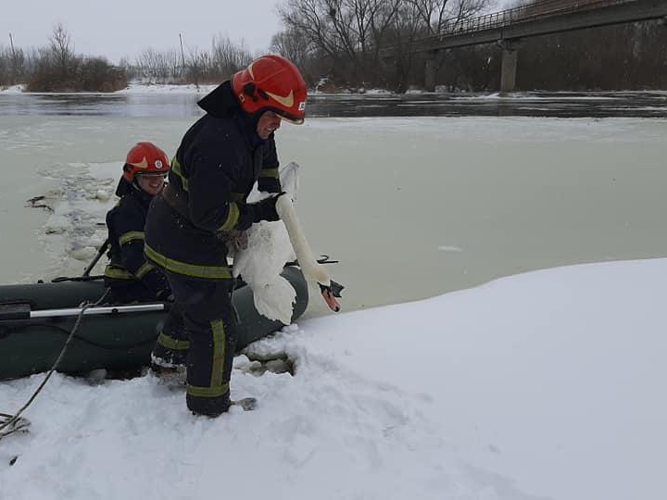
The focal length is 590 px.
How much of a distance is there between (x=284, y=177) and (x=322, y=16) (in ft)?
125

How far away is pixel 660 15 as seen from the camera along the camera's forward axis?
18.5 meters

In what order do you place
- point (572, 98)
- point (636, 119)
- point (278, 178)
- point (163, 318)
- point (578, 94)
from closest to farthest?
point (278, 178) → point (163, 318) → point (636, 119) → point (572, 98) → point (578, 94)

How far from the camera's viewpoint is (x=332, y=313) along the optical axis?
3.40 metres

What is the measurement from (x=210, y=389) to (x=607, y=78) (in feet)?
129

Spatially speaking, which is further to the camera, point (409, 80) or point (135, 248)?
point (409, 80)

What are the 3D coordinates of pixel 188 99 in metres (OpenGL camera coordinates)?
(-5.70, 5.91, -23.35)

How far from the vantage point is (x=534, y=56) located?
36.3m

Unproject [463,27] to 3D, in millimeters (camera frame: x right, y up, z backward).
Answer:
(7670, 13142, -35086)

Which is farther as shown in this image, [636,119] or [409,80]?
[409,80]

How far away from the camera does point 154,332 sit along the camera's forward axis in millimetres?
2632

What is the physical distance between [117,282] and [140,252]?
0.79 feet

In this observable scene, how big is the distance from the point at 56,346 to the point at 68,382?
0.17 m

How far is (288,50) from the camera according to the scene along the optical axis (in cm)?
4072

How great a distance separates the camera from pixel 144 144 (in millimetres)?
2913

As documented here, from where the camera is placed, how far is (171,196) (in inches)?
79.4

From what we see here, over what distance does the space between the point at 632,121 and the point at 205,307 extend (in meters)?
12.0

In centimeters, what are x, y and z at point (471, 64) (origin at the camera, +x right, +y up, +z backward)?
(838, 1125, -3602)

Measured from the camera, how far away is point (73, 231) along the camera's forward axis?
486 centimetres

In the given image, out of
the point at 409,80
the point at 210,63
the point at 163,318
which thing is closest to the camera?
the point at 163,318

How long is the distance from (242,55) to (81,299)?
48.3 metres

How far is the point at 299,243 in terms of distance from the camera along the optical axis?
208cm
